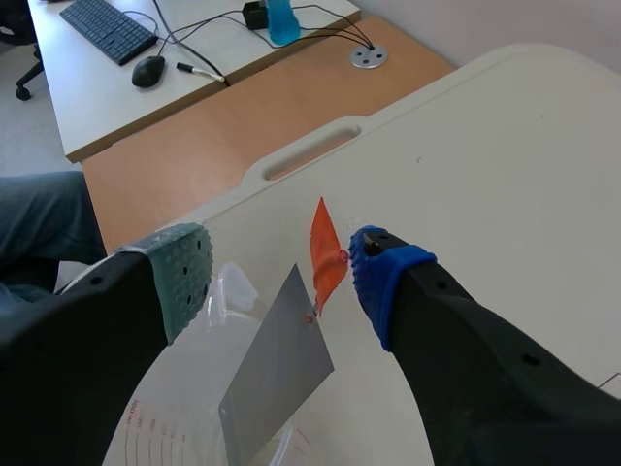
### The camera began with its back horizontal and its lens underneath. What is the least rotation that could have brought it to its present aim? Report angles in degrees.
32

